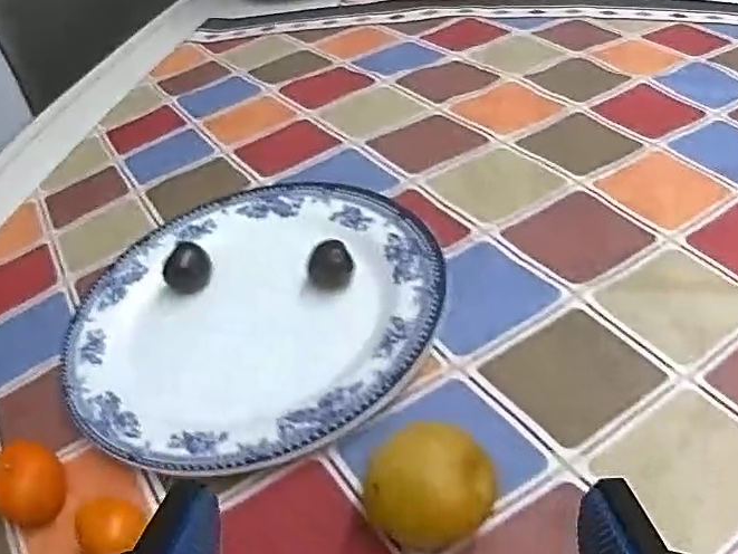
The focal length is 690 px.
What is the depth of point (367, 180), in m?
0.46
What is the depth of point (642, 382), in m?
0.30
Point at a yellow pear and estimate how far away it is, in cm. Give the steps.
Pixel: (428, 486)
Opposite edges: (381, 535), (475, 441)
Span in the image = sqrt((475 - 381)^2 + (535 - 441)^2) = 133 px
True span: about 4.8 cm
Depth = focal length * true span / span in the image = 690 * 4.8 / 133 = 24.9 cm
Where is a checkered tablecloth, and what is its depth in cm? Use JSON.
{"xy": [724, 250], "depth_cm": 36.0}
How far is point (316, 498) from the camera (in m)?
0.28
